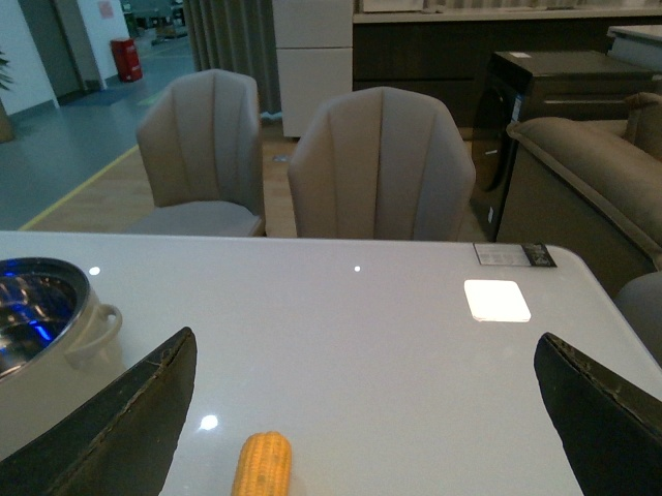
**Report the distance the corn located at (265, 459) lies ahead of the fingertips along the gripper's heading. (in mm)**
159 millimetres

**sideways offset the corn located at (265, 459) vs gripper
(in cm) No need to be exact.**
7 centimetres to the left

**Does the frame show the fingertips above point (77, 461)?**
yes

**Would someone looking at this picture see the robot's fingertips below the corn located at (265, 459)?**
no

